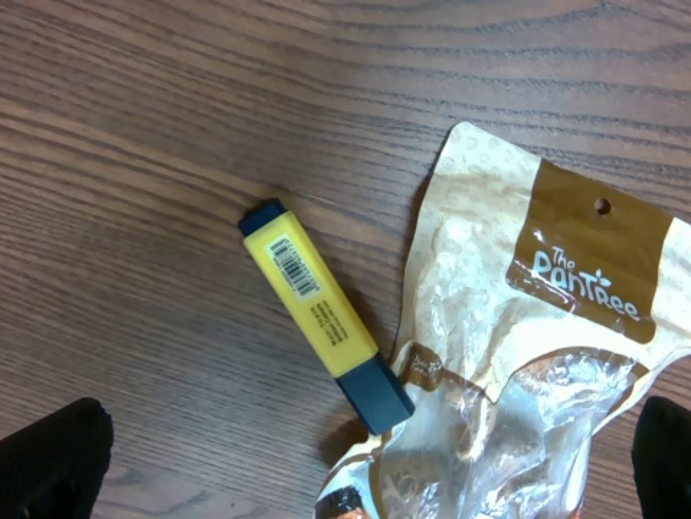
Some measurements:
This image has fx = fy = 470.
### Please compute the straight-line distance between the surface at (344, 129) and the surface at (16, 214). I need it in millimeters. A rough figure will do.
156

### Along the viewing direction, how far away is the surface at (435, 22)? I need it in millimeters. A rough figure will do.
200

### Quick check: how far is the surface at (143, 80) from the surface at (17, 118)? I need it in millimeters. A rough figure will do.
59

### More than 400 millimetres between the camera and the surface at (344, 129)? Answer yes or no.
no

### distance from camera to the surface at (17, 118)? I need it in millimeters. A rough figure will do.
210

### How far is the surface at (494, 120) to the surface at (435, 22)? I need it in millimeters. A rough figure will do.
49

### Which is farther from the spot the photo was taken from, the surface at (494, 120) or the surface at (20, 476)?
surface at (494, 120)

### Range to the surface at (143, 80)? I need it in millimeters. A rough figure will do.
206

